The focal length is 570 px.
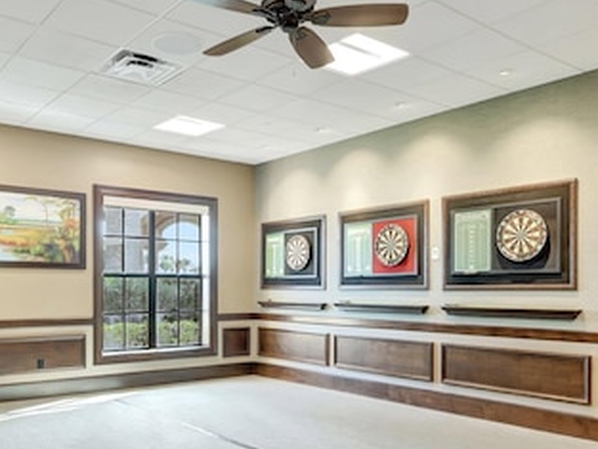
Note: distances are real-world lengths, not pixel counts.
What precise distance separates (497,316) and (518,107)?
2.07 meters

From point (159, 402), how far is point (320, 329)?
94.0 inches

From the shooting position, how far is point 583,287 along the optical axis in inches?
214

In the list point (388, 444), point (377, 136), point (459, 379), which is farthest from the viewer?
point (377, 136)

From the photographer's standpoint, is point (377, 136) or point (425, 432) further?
point (377, 136)

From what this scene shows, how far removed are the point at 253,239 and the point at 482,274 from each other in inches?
150

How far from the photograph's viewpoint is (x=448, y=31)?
461 cm

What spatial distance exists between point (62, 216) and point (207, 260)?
2.28 meters

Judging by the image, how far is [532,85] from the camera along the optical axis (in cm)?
588

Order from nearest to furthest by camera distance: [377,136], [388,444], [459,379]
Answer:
[388,444] → [459,379] → [377,136]

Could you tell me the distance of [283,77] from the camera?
5.37 metres

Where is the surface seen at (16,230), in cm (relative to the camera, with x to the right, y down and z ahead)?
(-338, 7, 651)

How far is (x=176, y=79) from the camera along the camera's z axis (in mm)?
5335

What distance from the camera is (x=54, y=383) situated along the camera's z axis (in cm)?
657

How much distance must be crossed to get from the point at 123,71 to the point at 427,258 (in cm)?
378

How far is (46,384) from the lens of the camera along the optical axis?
6499mm

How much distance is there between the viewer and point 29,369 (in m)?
6.41

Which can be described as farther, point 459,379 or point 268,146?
point 268,146

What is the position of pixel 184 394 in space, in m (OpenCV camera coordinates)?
(-1.43, 2.11, 6.79)

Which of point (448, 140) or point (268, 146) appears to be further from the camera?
point (268, 146)

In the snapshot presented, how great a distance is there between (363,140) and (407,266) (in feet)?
5.76

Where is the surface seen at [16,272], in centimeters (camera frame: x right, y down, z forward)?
(-338, 57, 647)

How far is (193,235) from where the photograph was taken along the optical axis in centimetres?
843
